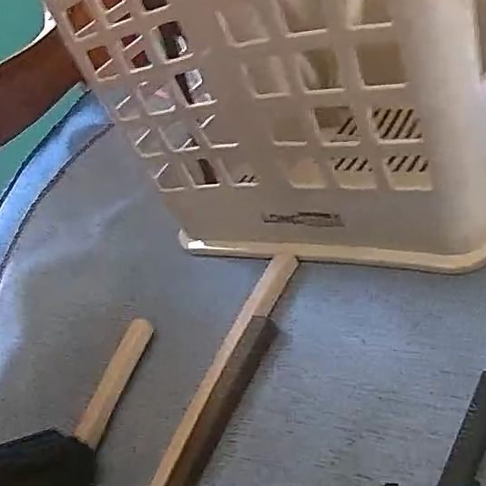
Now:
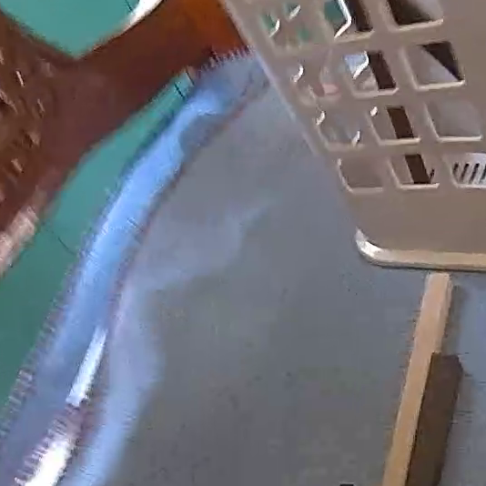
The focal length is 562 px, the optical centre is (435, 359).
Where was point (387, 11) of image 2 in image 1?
[160, 48]
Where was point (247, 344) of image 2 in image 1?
[86, 313]
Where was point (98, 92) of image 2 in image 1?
[0, 103]
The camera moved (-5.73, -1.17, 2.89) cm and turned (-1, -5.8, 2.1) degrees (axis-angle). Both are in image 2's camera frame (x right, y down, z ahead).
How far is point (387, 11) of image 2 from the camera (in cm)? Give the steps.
Match in image 1: (160, 48)
Lens distortion: too large to triangulate
Depth ≈ 11.1 cm
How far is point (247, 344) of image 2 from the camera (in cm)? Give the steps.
Match in image 1: (86, 313)
Lens distortion: too large to triangulate
Depth ≈ 17.1 cm
